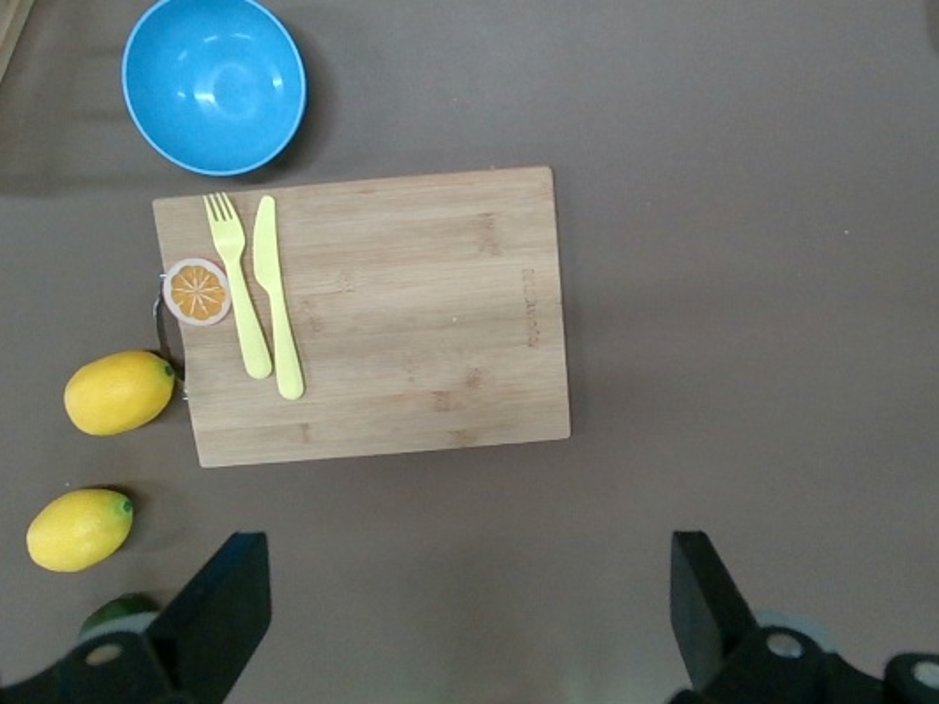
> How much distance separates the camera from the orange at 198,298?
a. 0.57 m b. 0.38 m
a
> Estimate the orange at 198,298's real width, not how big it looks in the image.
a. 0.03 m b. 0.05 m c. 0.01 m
b
